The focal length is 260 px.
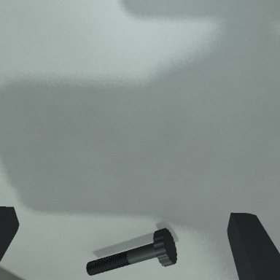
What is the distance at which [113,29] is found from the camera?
0.240ft

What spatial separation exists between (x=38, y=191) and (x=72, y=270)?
53mm

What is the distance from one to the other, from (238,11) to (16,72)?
0.218 feet

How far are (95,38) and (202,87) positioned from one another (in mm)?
34

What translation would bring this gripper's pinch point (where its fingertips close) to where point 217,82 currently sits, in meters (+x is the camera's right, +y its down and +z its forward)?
(0.029, -0.042, -0.005)

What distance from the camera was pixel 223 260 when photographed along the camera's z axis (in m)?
0.12

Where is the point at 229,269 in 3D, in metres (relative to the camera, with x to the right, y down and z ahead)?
(0.044, 0.063, 0.125)

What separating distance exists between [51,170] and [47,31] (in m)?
0.05

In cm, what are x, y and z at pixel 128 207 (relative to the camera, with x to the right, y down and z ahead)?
(-0.5, 2.8, 10.8)

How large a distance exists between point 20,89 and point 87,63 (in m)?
0.02

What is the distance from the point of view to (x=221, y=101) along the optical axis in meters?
0.08

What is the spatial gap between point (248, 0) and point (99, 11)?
39mm

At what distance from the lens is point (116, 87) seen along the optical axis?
0.08 m

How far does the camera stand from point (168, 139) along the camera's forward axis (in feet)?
0.30

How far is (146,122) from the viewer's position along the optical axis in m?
0.09

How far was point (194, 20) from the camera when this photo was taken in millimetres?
70

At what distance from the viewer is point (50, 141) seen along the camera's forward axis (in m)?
0.09

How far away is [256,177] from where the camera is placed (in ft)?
0.31

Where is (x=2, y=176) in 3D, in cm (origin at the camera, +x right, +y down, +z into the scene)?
(-5.3, 1.4, 10.5)
